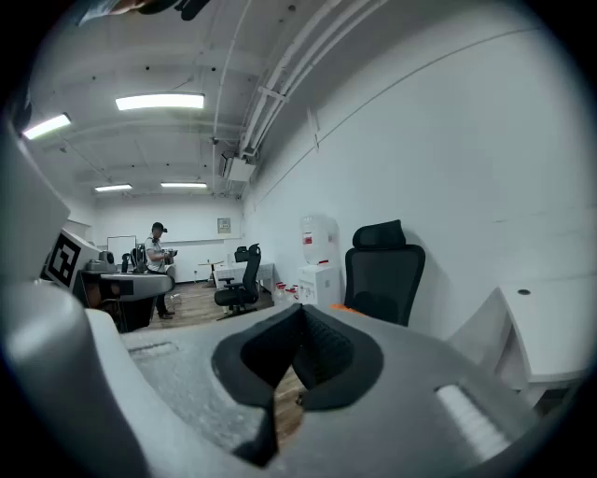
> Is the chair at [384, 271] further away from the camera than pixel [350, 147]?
No
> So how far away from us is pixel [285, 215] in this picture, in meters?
Around 2.163 m
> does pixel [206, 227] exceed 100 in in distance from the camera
Yes
